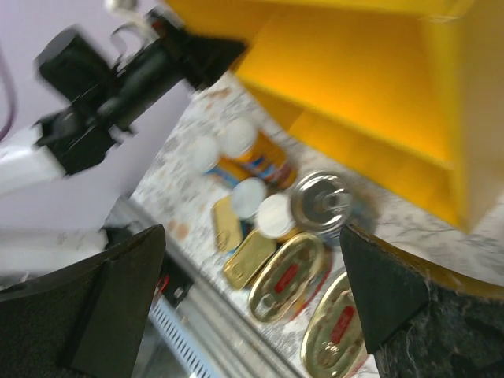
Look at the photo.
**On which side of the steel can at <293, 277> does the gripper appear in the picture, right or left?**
left

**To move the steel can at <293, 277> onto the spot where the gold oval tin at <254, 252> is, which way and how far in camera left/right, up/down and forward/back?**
left 55mm, then up 28mm, then forward 40mm

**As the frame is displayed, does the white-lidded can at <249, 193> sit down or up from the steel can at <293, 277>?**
up

